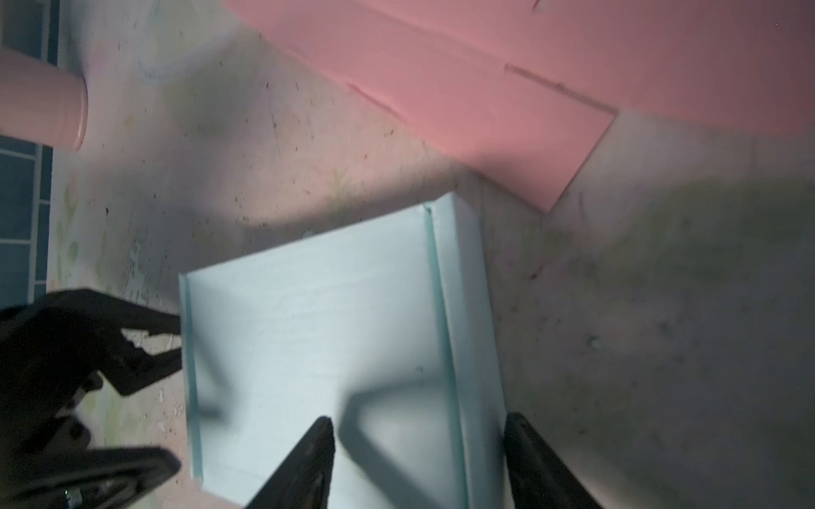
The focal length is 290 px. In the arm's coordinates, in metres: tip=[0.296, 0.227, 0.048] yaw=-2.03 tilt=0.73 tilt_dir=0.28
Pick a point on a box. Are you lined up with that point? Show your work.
Box: at (317, 336)
Spot straight below the gripper: (411, 430)
Error right in the image: about -0.036 m
Error up in the image: about 0.027 m
Image right, in the arm's axes = (cos(yaw), sin(yaw)) = (cos(-2.03), sin(-2.03)) = (-0.443, -0.896)
Image up, in the arm's axes = (-sin(yaw), cos(yaw)) = (0.896, -0.443)
Move = error right * image right + error up * image up = -0.036 * (-0.443, -0.896) + 0.027 * (0.896, -0.443) = (0.040, 0.020) m
Target = tip + move = (0.296, 0.227) + (0.040, 0.020) = (0.336, 0.247) m
Distance to move = sqrt(0.040^2 + 0.020^2) = 0.045 m
Lined up (within 0.02 m)? 0.045 >= 0.02, so no
